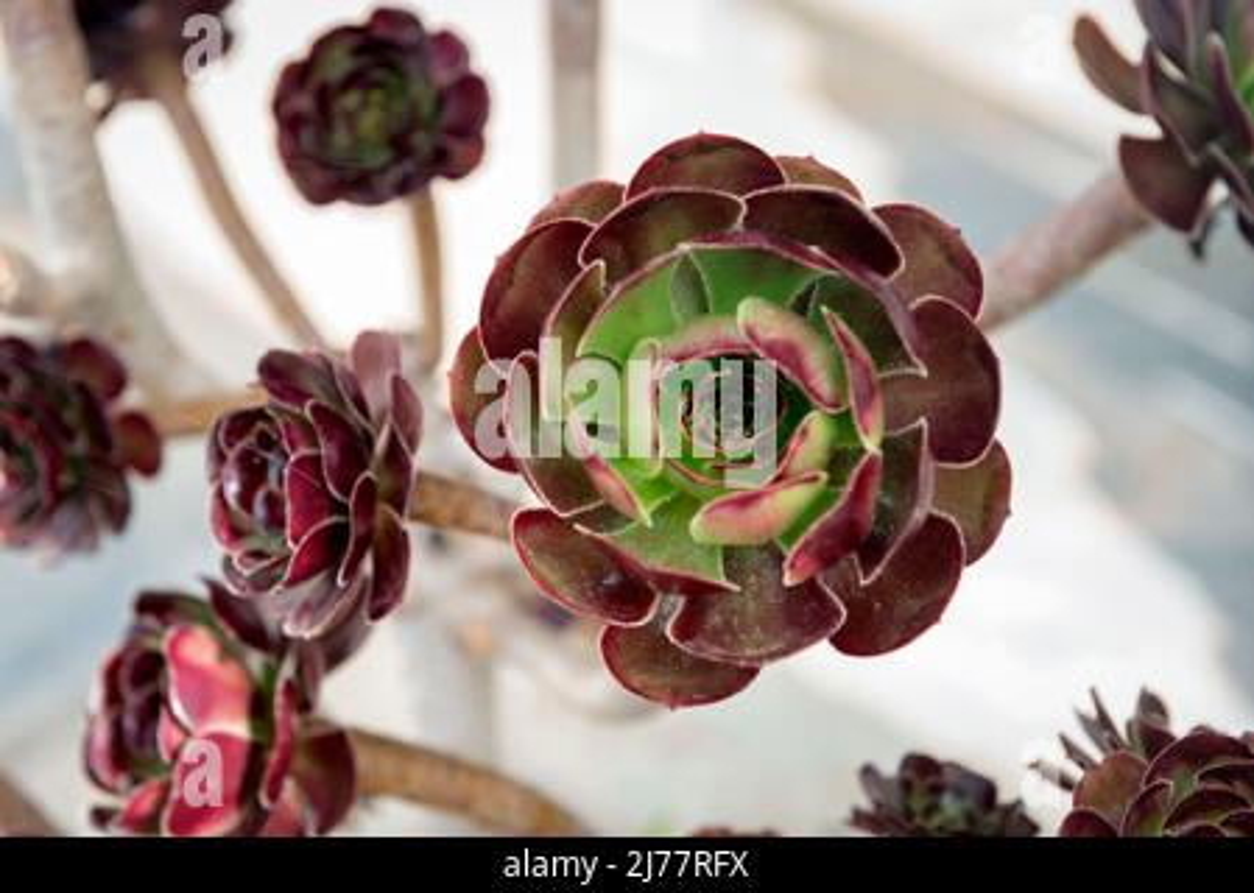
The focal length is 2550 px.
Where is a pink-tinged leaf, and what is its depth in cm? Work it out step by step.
Pixel: (755, 615)
Edges: (668, 632), (839, 604)
Size in pixels = sqrt((839 - 668)**2 + (632 - 604)**2) = 173 px
Physical size ~ 4.3 cm
Distance from the camera = focal length * physical size / size in pixels = 2550 * 4.3 / 173 = 63.4 cm
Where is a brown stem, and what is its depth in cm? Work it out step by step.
Pixel: (222, 193)
Edges: (149, 54), (308, 344)
Size in pixels = sqrt((308 - 149)**2 + (344 - 54)**2) = 331 px
Physical size ~ 12.1 cm
Distance from the camera = focal length * physical size / size in pixels = 2550 * 12.1 / 331 = 93.2 cm
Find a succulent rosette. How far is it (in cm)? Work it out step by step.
Pixel: (741, 414)
Edges: (557, 202), (925, 626)
Size in pixels = sqrt((925 - 557)**2 + (626 - 202)**2) = 561 px
Physical size ~ 14.0 cm
Distance from the camera = focal length * physical size / size in pixels = 2550 * 14.0 / 561 = 63.6 cm
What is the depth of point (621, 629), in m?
0.654
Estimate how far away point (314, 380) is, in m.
0.711
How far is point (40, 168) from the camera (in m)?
0.890
